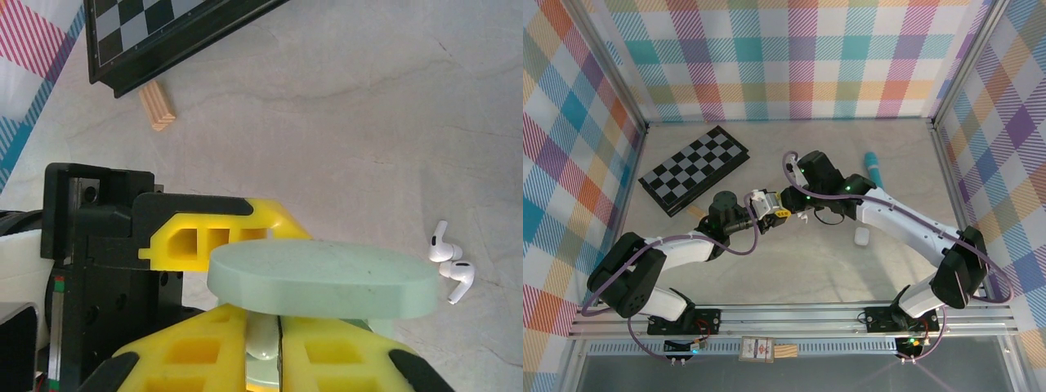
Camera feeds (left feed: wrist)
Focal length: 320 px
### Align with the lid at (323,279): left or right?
To grasp the lid at (323,279), the jaws have to slide right.

